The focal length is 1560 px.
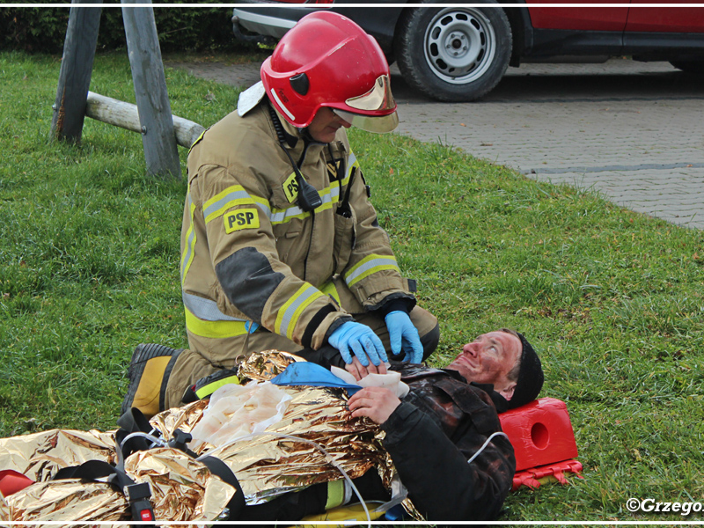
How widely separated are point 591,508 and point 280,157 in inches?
68.9

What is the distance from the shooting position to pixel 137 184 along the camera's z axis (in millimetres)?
11697

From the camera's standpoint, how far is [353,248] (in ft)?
22.5

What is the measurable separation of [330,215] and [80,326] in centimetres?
235

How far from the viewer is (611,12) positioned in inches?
663

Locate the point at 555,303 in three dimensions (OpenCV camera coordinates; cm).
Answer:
(119, 23, 910)

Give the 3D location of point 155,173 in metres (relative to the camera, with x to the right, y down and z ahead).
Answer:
(-1.50, -0.69, 11.95)

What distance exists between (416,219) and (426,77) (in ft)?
18.9

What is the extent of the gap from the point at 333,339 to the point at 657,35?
12707 millimetres

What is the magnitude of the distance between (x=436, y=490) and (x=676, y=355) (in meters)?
3.11

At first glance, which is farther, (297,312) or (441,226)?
(441,226)

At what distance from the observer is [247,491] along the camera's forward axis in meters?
4.78

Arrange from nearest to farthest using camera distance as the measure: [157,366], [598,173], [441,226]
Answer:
[157,366]
[441,226]
[598,173]

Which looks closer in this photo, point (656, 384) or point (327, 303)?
point (327, 303)

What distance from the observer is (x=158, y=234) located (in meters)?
10.3

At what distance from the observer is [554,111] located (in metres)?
17.9

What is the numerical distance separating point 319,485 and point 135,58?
693cm

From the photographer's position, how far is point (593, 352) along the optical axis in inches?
312

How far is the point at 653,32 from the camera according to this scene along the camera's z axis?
56.7 ft

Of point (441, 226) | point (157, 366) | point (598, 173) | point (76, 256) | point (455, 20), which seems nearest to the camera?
point (157, 366)

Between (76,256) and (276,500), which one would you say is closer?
(276,500)

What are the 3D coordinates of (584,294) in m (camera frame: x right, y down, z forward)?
(1.38, 0.18, 9.23)

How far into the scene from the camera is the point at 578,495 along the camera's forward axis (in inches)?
227
